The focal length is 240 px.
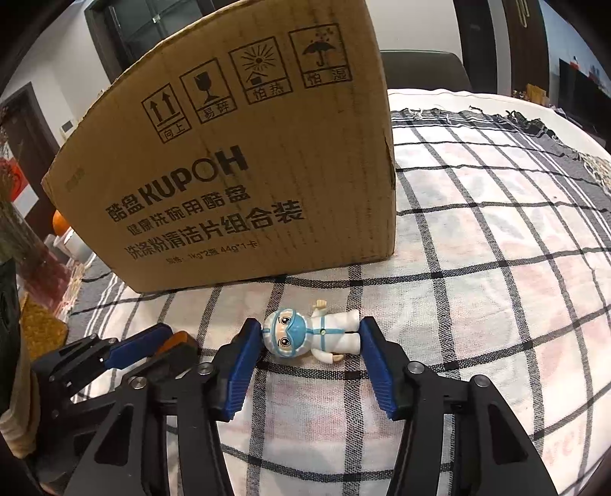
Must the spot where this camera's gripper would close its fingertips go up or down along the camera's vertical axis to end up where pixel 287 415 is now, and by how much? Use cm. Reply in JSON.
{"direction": "down", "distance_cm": 4.4}

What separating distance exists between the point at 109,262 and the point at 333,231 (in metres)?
0.185

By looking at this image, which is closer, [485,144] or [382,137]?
[382,137]

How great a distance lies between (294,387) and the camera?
11.4cm

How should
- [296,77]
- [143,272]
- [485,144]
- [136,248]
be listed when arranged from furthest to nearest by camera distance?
[485,144] → [143,272] → [136,248] → [296,77]

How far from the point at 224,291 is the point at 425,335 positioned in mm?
140

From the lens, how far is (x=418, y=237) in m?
0.152

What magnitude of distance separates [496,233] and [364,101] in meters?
0.142

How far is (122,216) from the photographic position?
0.359 ft

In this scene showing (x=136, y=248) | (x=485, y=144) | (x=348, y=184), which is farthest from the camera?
(x=485, y=144)

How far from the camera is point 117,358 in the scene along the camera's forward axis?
0.109m

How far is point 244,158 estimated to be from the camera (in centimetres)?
8.9

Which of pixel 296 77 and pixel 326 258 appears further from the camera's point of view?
pixel 326 258

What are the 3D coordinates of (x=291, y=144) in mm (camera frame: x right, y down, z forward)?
(-7, -47, 84)

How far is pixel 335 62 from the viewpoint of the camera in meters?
0.058

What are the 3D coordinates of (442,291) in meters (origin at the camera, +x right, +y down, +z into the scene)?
(0.080, 0.017, 0.124)

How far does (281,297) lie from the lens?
0.152 meters

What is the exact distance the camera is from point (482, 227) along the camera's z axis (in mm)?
142

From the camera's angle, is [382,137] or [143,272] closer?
[382,137]

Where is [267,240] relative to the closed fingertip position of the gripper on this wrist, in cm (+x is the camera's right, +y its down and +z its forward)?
(-2.4, -4.9, 0.0)

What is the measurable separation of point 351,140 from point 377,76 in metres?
0.029

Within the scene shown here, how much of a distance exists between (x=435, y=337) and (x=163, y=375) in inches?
6.01

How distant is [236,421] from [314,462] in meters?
0.049

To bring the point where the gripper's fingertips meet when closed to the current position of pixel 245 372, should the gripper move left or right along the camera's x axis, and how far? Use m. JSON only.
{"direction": "left", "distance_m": 0.027}

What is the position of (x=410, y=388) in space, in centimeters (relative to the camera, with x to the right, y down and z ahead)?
(3.5, 4.4, 6.8)

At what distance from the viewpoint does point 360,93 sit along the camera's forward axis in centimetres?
6.7

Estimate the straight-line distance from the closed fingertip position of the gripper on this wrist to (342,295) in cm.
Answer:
2.8
